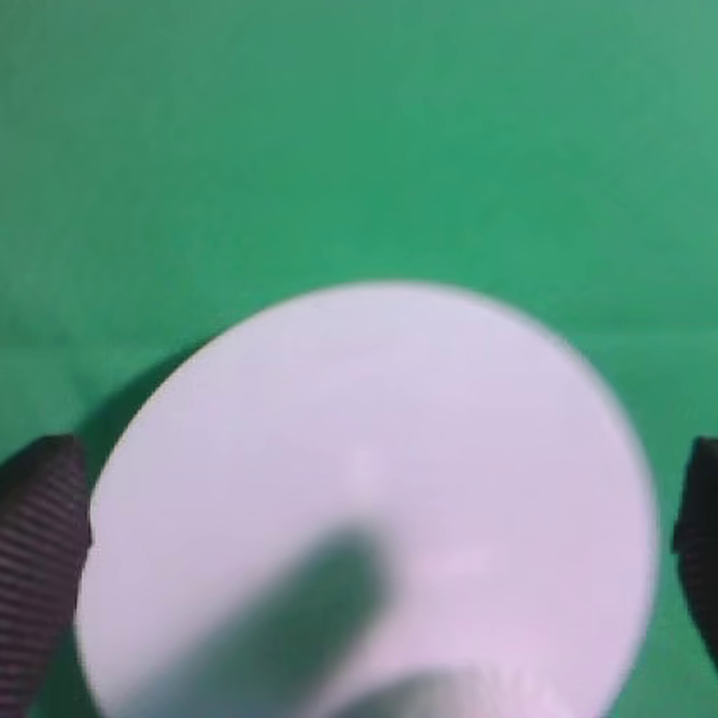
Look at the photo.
Operator: How far in front of the end effector tip, along its axis, is the white round plate at [408, 394]? [centimeters] Leave out the unit.
Robot: 6.3
Operator: Relative to the gripper, how far over to the left or right is the white round plate at [408, 394]? [centimeters] Leave out the unit. Positive means right.
Robot: 0.5
